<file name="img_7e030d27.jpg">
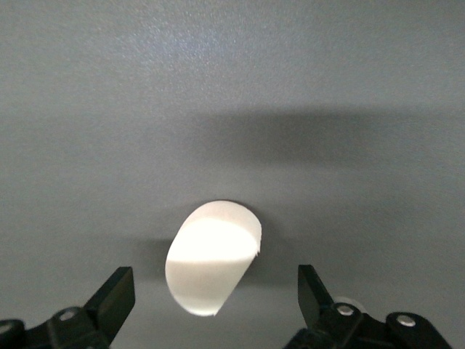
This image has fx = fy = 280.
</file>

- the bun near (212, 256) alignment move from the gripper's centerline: 1 millimeter to the left / 23 millimeters up.
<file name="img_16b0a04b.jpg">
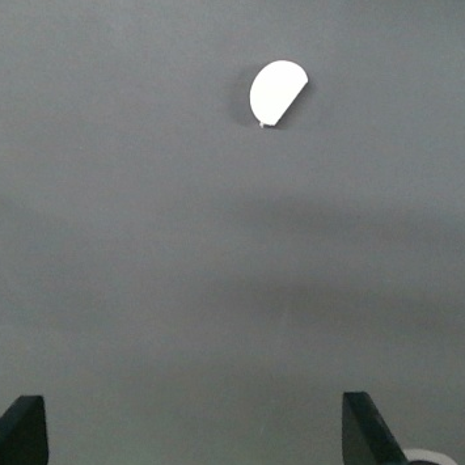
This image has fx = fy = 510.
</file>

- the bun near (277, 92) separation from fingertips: 389 millimeters.
